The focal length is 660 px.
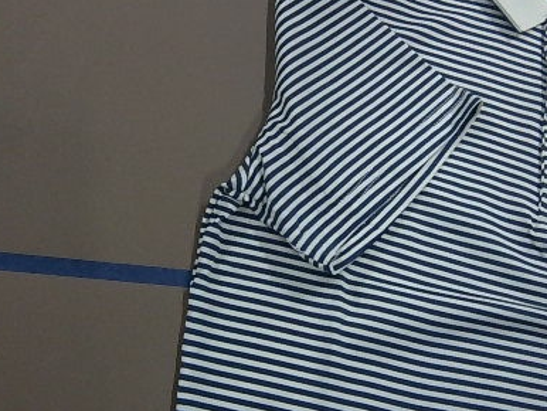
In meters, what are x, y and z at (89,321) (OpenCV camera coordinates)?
(-0.100, 0.063, 0.360)

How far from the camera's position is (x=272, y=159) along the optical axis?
0.395m

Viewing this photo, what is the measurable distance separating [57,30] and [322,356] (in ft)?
0.827

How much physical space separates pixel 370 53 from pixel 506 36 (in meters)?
0.103

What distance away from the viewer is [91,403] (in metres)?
0.349

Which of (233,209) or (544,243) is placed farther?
(544,243)

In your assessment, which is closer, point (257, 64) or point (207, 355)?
point (207, 355)

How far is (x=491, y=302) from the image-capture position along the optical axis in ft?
1.316

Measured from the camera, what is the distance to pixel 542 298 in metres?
0.408

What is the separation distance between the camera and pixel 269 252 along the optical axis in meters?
0.388

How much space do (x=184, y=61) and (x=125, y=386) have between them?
19.7 centimetres

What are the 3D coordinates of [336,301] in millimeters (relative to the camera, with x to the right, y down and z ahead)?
(37, 56, 386)

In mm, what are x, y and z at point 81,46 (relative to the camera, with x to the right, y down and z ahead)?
(-117, -98, 402)

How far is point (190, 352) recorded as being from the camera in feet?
1.197

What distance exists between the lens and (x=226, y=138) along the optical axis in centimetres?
40.5

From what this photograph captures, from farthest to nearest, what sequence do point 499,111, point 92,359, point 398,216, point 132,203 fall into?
1. point 499,111
2. point 398,216
3. point 132,203
4. point 92,359

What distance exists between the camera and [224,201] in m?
0.386

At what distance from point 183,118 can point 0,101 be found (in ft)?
0.347

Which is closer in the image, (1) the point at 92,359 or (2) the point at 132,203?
(1) the point at 92,359

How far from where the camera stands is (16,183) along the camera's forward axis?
0.373 metres

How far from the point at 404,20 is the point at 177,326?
25.4cm

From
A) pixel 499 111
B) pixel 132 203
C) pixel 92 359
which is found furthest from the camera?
pixel 499 111

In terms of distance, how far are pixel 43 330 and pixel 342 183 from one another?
190mm
